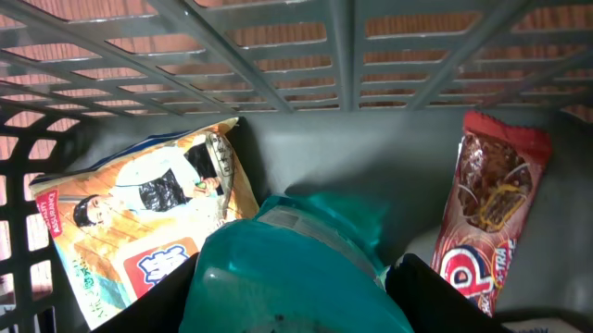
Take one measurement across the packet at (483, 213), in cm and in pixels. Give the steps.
True span ≈ 4.1 cm
Opposite edges: (447, 203), (522, 225)
Span in the image = √((522 − 447)² + (225 − 203)²) = 78 px
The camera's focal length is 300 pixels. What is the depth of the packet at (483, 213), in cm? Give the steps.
Depth = focal length × true span ÷ span in the image = 300 × 4.1 ÷ 78 = 15.8 cm
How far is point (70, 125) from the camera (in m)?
0.203
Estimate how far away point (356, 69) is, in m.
0.107
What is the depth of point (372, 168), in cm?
18.8
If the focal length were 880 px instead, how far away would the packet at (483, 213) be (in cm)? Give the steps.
Depth = focal length × true span ÷ span in the image = 880 × 4.1 ÷ 78 = 46.3 cm
